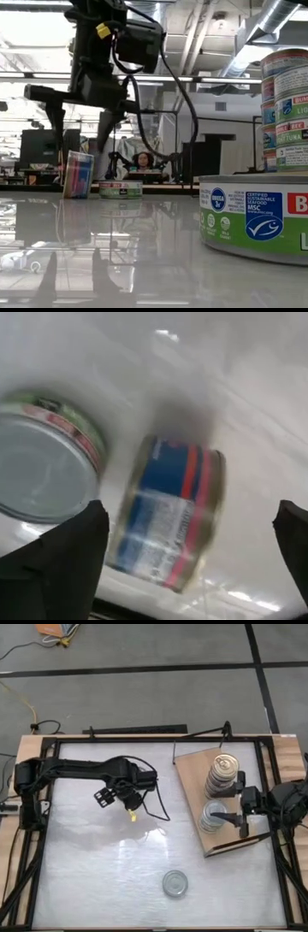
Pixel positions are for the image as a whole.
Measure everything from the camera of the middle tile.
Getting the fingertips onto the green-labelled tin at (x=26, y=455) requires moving 3 in left, 0 in up and 2 in forward.
